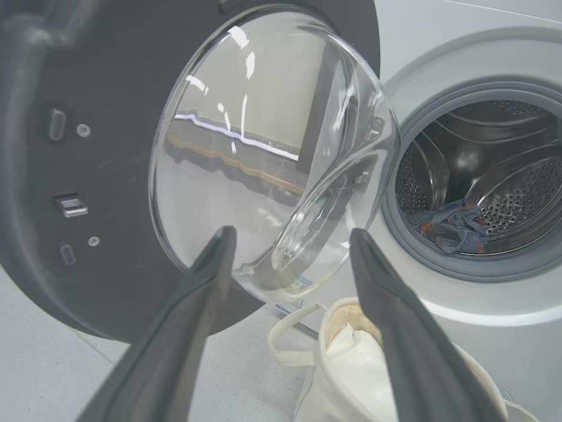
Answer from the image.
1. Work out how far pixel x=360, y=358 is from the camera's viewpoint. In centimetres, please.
The depth is 58.1 cm.
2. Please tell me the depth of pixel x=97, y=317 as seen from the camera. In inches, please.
Estimated at 9.0 in.
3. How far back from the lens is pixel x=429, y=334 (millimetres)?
It's 60 mm away.
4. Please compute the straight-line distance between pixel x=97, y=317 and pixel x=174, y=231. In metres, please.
Estimated: 0.085 m.
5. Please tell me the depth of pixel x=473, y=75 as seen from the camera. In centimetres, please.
I'd estimate 41.6 cm.
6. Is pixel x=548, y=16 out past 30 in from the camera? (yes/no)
No
